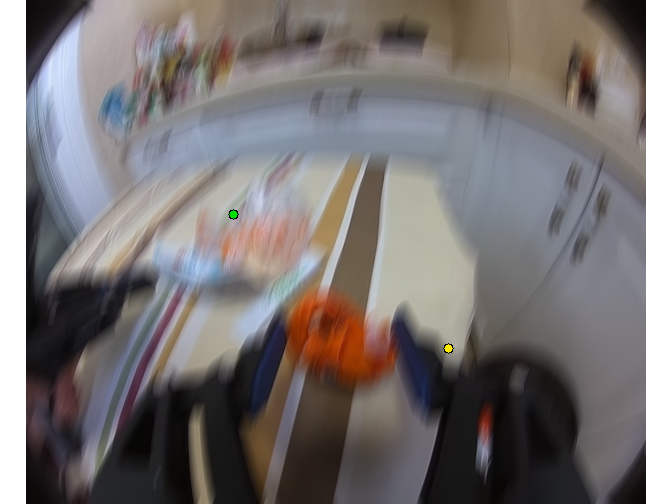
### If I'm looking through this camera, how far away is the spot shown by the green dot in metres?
Approx. 0.270 meters

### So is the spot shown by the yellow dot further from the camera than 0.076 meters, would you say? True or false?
True

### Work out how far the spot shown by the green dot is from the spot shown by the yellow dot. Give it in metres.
Approx. 0.268 meters

